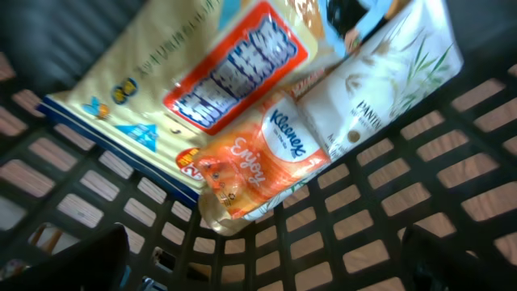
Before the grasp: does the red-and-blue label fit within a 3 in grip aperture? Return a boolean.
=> True
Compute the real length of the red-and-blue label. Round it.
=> The estimate for the length of the red-and-blue label is 3 in.
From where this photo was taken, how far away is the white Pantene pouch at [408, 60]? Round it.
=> The camera sees the white Pantene pouch at [408, 60] at a depth of 6 in.
